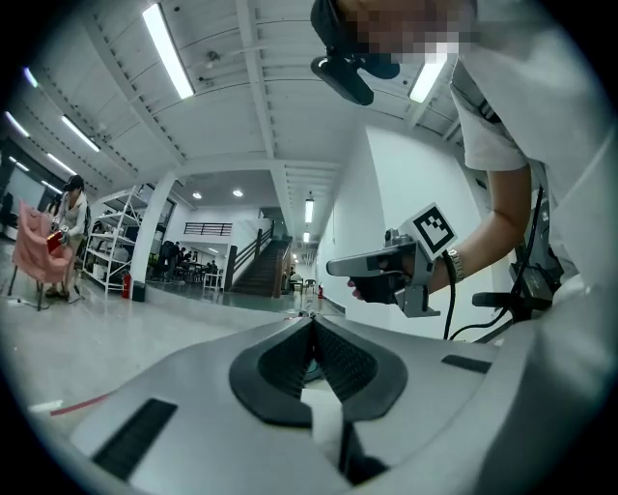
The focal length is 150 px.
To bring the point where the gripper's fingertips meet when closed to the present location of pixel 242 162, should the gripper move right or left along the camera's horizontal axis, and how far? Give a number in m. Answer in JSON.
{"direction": "left", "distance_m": 1.252}

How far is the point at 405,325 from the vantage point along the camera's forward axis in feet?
2.66

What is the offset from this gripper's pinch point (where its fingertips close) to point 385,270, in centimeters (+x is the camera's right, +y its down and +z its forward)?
(9.6, -1.9, 7.7)

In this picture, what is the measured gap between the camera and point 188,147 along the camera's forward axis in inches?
80.15

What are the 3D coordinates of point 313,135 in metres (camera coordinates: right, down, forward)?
(0.045, -1.790, 2.056)

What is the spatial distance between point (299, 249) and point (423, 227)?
5.29 meters

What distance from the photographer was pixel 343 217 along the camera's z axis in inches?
96.71

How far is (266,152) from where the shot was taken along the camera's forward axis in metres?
2.35

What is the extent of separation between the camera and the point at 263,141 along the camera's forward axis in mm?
2172

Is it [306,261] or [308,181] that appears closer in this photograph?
[308,181]

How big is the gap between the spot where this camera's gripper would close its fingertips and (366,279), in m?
0.16

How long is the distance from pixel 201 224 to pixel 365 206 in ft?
21.88

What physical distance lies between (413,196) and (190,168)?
12.337 ft

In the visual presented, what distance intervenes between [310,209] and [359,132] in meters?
2.27

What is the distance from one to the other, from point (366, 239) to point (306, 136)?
1.95m

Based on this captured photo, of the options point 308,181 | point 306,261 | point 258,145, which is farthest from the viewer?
point 306,261

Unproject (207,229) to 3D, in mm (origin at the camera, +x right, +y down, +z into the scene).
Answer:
(-4387, -670, 5422)

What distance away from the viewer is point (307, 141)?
2173 mm

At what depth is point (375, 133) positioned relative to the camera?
52.63 inches

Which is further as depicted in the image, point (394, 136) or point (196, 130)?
point (196, 130)

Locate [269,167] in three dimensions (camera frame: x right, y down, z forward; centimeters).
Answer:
(-76.2, -145.7, 249.5)

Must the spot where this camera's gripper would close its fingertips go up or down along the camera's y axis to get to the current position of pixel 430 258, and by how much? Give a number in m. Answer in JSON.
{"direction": "up", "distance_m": 0.037}

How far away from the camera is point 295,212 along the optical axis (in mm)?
4630

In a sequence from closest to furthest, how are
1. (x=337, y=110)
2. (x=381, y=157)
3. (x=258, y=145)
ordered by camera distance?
(x=381, y=157), (x=337, y=110), (x=258, y=145)

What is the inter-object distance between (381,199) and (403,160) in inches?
24.24

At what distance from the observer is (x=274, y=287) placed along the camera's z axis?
3.63m

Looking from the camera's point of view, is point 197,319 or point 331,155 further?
point 331,155
